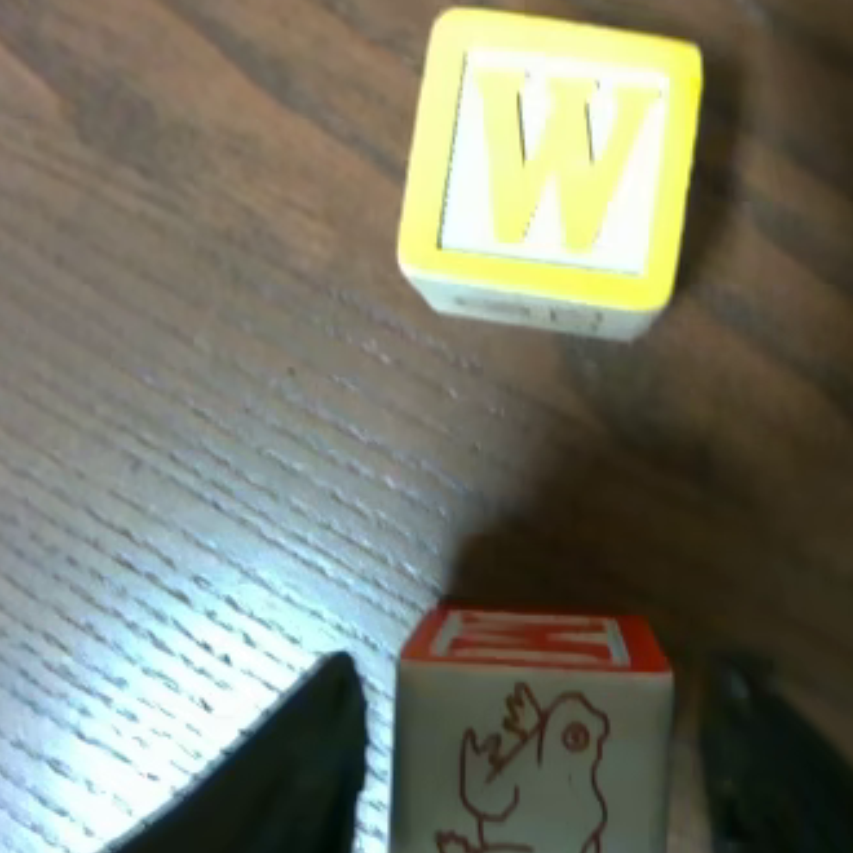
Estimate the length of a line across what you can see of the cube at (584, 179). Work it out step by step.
Actual size ≈ 2.9 cm
Edge pixels: (413, 154), (686, 194)
Size in the image = √((686 − 413)² + (194 − 154)²) = 276 px
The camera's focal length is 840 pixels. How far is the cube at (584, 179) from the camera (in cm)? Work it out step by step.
Distance from the camera = focal length × actual size / size in the image = 840 × 2.9 / 276 = 8.8 cm
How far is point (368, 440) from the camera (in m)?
0.120
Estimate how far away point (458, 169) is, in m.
0.089
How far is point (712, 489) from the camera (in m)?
0.119
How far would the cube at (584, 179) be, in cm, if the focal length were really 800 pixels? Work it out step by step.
Distance from the camera = focal length × actual size / size in the image = 800 × 2.9 / 276 = 8.4 cm
